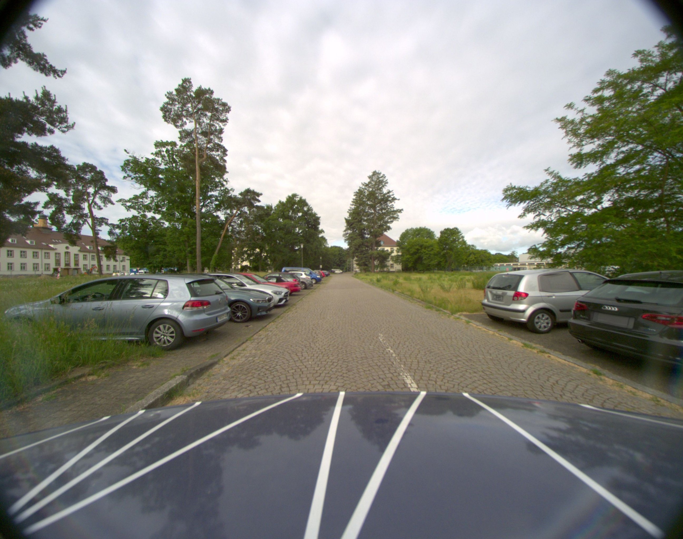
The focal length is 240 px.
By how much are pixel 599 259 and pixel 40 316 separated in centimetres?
1333

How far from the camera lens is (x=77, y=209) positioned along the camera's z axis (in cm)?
4413

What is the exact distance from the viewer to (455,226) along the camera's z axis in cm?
5771

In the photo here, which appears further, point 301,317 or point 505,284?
point 301,317

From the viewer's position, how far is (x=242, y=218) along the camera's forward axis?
53.2 m

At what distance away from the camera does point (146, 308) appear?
15.0 ft

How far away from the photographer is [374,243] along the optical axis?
6892cm

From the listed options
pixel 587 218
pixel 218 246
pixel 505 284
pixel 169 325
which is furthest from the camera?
pixel 218 246

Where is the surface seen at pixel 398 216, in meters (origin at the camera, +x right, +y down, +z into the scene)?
(15.90, -15.91, 68.91)

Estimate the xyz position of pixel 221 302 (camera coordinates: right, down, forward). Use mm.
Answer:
(-2850, 710, 5630)

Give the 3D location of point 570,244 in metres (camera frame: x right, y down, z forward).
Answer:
(7.38, -0.89, 7.79)

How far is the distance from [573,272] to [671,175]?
3668mm

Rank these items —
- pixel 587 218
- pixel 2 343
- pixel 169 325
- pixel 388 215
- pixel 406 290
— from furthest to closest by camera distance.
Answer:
pixel 388 215 > pixel 406 290 > pixel 587 218 > pixel 169 325 > pixel 2 343

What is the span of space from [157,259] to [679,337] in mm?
81165

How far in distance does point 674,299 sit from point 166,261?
80.2m

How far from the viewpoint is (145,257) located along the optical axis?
64.4 m

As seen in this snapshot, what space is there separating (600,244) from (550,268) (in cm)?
203

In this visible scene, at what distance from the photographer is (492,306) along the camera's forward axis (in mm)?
6246

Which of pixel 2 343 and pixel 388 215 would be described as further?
pixel 388 215

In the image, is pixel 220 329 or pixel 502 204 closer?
pixel 220 329

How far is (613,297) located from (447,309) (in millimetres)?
5503

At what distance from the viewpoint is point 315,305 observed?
455 inches

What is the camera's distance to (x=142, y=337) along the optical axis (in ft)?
15.0
